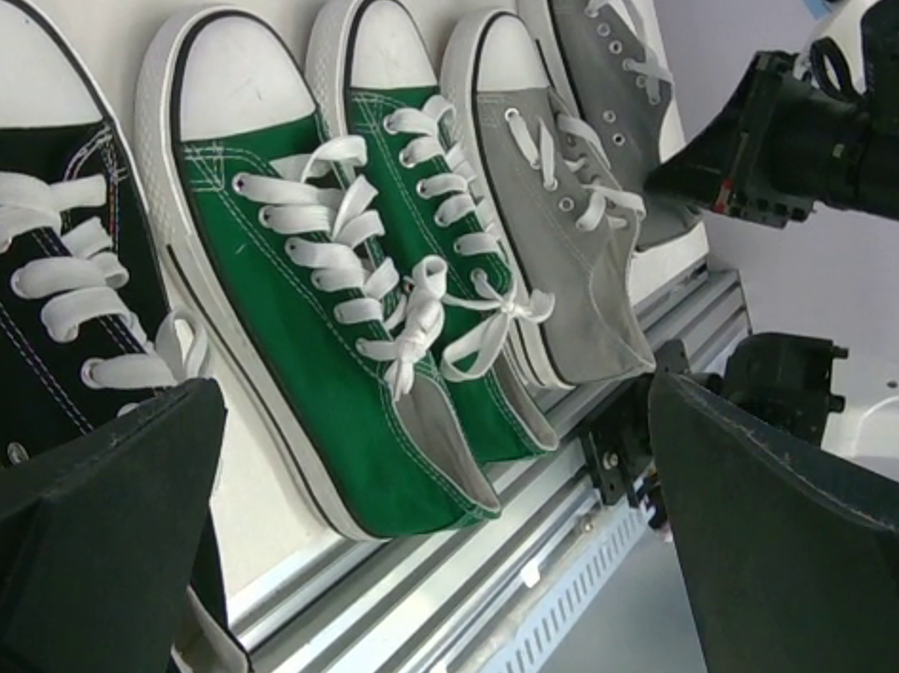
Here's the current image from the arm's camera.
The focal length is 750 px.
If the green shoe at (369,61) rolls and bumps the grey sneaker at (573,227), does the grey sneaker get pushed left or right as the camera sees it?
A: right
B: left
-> A
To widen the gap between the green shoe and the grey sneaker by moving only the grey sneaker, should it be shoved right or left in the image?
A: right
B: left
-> A
